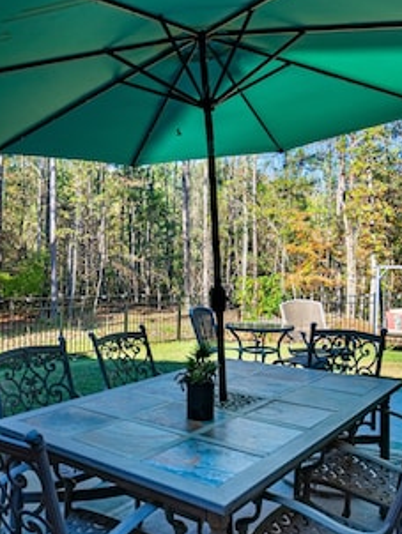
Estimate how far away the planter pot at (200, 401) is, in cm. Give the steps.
Opposite edges: (200, 381), (200, 422)
Actual span ≈ 16.9 cm
Apparent span = 422 − 381 = 41 px
Focal length ≈ 500 px
Depth = focal length × actual span ÷ apparent span = 500 × 16.9 ÷ 41 = 206.1 cm
